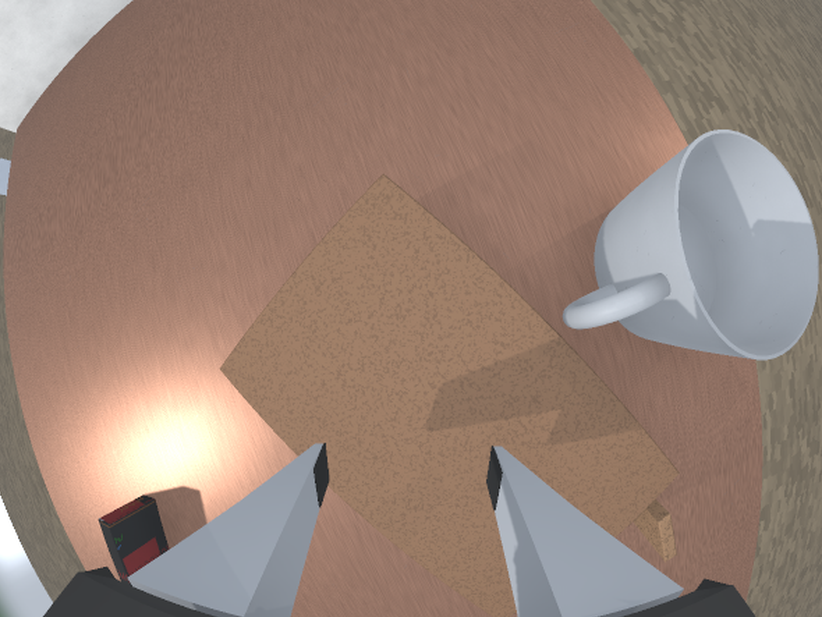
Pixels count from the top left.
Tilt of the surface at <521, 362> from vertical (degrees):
90°
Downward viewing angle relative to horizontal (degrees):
82°
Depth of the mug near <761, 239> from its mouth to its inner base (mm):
85 mm
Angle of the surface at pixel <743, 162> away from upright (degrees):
0°
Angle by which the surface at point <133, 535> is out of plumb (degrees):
0°
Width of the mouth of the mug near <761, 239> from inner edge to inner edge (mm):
94 mm
